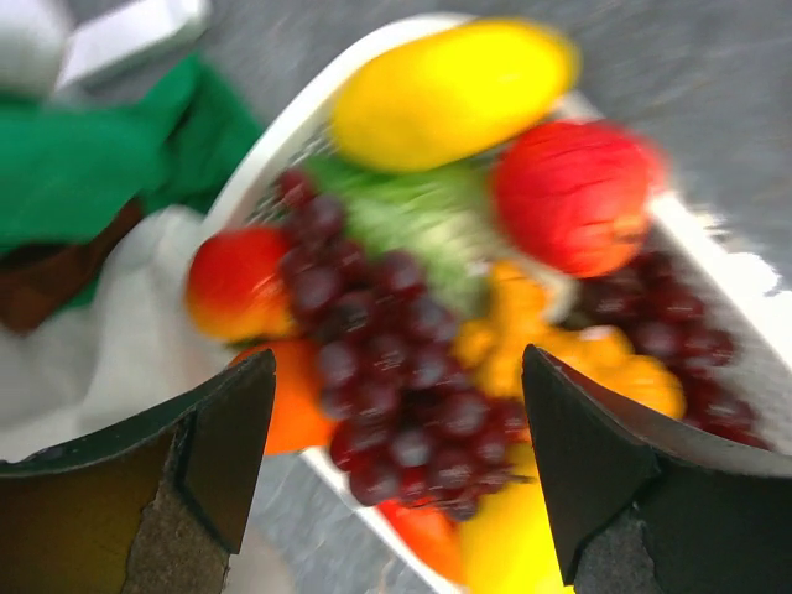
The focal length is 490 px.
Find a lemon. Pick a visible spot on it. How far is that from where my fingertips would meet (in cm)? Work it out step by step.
Where the fingertips would meet: at (397, 359), depth ~ 14.9 cm
Lemon: at (449, 93), depth ~ 19.8 cm
Forward = object depth - fingertip depth = 19.8 - 14.9 = 4.9 cm
Right of the fingertips ~ 2.1 cm
Down from the fingertips ~ -10.3 cm
Distance = sqrt(forward**2 + right**2 + down**2) = sqrt(4.9**2 + 2.1**2 + (-10.3)**2) = 11.6 cm
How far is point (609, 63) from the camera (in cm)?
29.5
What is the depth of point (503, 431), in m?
0.224
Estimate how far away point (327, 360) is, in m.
0.200
